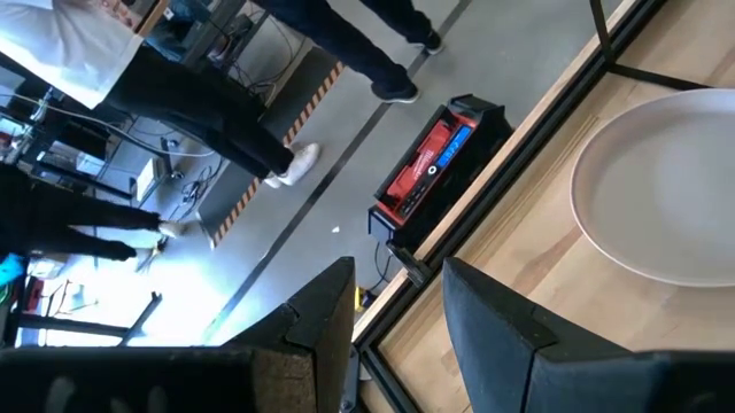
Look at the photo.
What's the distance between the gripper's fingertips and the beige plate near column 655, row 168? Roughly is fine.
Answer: About 15in
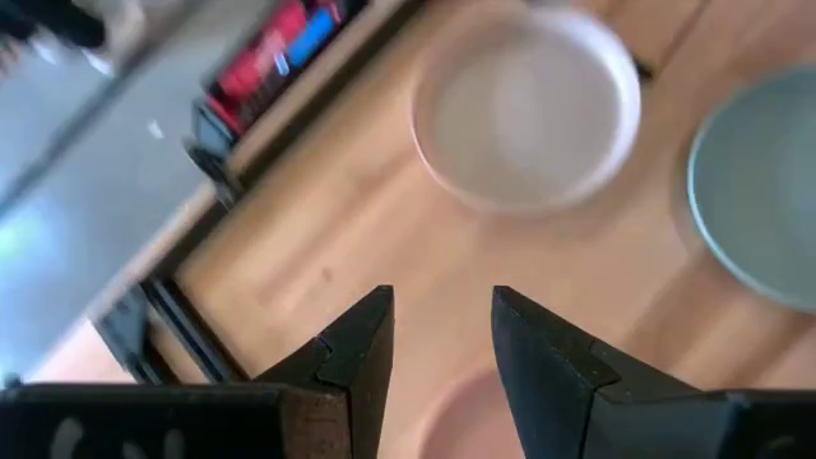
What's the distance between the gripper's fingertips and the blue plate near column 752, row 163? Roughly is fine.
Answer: About 13in
